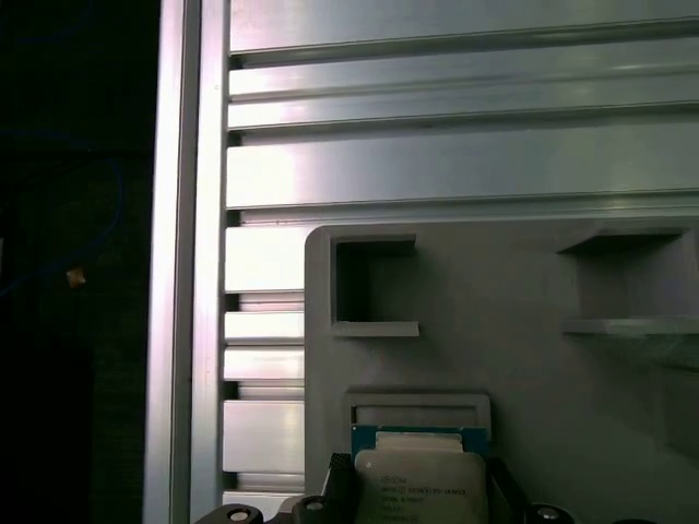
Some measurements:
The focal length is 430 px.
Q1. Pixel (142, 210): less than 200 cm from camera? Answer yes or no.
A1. yes

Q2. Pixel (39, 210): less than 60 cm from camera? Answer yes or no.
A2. no

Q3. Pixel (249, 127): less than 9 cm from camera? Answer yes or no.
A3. no

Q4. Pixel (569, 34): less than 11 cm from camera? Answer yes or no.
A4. no

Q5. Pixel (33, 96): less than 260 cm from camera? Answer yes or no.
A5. yes

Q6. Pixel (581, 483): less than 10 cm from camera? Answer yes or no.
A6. no

